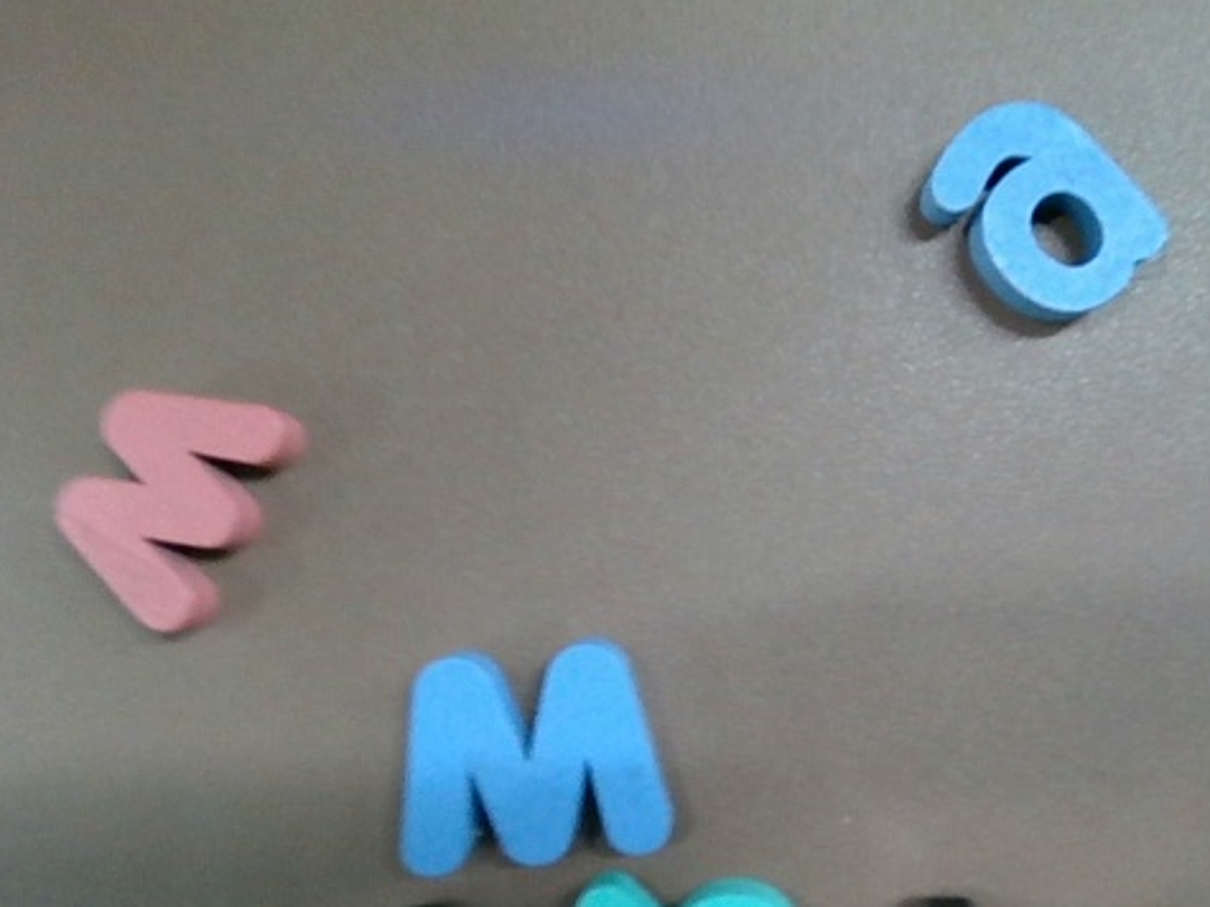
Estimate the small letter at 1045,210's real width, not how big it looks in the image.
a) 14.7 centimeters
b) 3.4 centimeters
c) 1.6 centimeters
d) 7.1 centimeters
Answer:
b) 3.4 centimeters
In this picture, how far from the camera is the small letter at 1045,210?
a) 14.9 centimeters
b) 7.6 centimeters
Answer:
a) 14.9 centimeters
